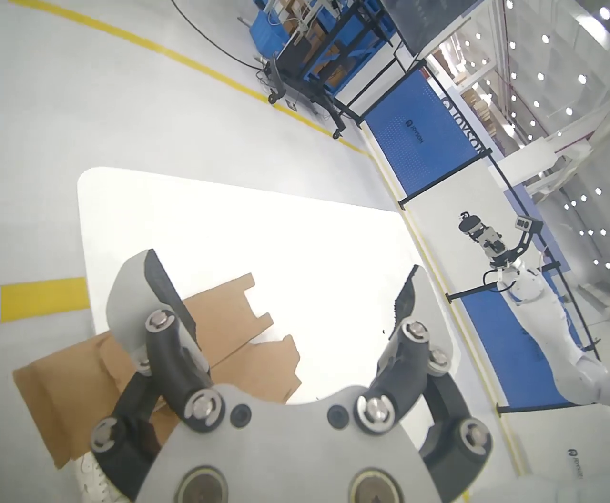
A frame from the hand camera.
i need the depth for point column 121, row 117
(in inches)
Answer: Point column 121, row 117 appears at a camera distance of 37.3 in.
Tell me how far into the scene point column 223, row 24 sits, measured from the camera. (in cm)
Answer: Point column 223, row 24 is at a depth of 201.9 cm.
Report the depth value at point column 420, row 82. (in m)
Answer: The distance between the lens and point column 420, row 82 is 2.926 m.
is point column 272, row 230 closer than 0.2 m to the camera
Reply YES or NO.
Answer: NO
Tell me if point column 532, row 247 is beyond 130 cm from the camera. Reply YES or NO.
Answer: YES
